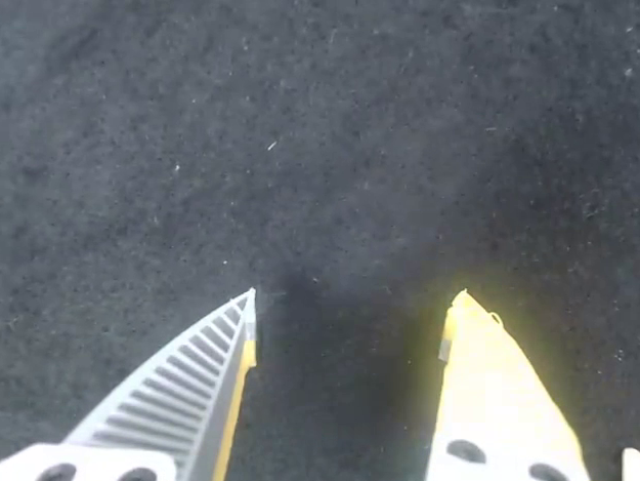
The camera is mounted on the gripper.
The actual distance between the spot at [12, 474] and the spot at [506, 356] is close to 9 cm.
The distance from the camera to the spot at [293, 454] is 15 cm.
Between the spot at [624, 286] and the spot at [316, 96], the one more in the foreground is the spot at [316, 96].
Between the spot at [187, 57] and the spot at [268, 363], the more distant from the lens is the spot at [268, 363].
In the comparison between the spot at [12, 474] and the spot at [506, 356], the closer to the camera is the spot at [12, 474].
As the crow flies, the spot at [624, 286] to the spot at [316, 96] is 11 cm.
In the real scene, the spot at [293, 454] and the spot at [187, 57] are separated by 12 cm, point to point.
